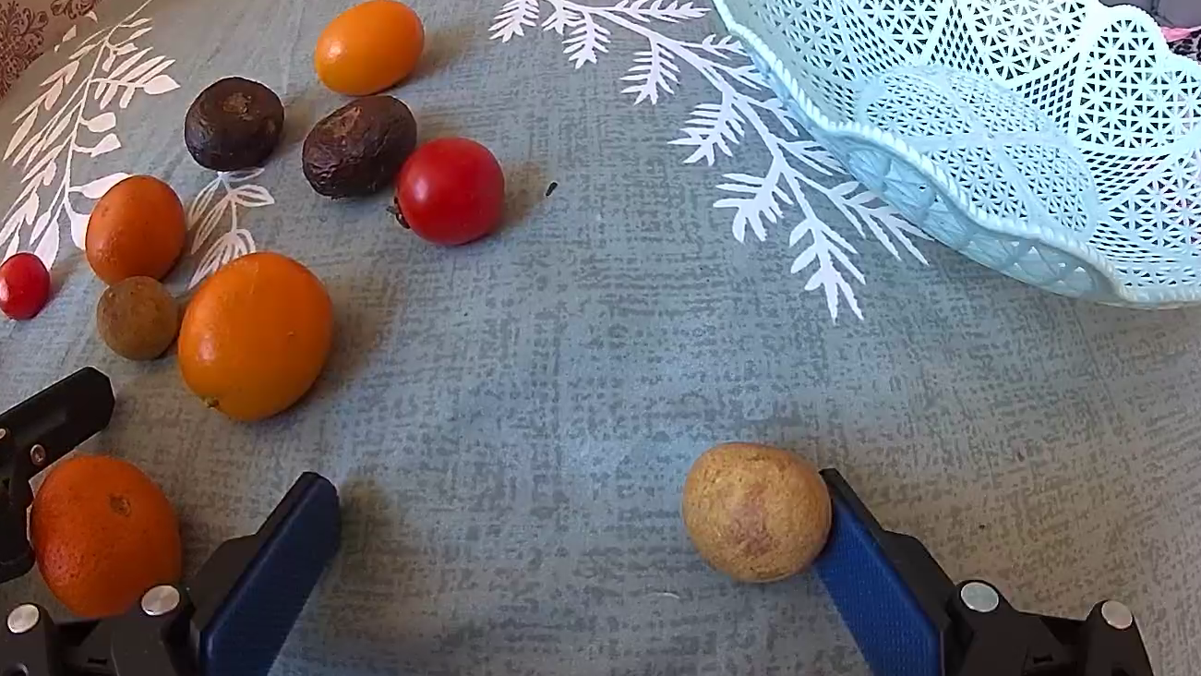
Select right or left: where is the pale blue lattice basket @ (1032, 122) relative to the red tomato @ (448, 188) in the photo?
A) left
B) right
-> B) right
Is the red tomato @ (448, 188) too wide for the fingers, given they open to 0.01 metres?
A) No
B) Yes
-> B) Yes
